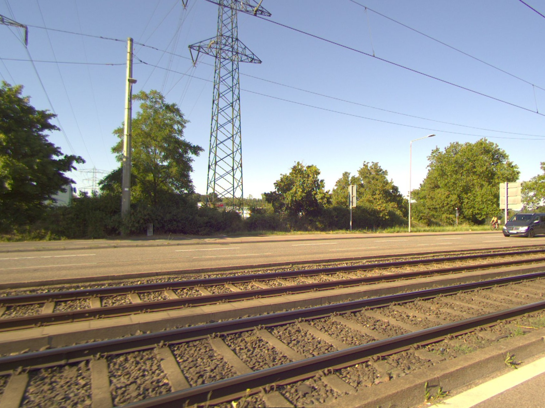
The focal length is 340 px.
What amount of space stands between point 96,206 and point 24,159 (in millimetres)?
4381

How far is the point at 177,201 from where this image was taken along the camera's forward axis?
22665 millimetres

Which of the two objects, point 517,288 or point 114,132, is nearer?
point 517,288

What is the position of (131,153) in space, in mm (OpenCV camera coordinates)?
(-9225, -3141, 22193)

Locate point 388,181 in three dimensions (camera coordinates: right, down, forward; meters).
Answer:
(14.42, -2.69, 41.39)

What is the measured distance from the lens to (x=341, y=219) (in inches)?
1179

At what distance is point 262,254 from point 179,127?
1453 cm

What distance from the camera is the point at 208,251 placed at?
42.6ft

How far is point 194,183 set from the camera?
79.3ft

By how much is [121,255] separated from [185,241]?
6239mm

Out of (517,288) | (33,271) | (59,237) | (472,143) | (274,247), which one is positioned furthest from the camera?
(472,143)

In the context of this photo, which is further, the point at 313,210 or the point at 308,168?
the point at 313,210

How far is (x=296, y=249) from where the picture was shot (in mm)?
13523

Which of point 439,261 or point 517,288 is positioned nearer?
point 517,288

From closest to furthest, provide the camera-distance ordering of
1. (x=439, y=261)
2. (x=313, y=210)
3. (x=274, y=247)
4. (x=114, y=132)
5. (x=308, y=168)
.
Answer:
(x=439, y=261) < (x=274, y=247) < (x=114, y=132) < (x=308, y=168) < (x=313, y=210)

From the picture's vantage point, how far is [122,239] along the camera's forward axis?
58.3 feet

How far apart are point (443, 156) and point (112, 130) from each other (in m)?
57.9

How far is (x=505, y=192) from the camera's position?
42103mm

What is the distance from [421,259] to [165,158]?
57.3 ft

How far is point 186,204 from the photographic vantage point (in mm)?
23324

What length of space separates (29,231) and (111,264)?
11.3 m

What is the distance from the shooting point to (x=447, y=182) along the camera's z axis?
2380 inches

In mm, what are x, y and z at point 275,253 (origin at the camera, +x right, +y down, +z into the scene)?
(109, 1729, 12045)
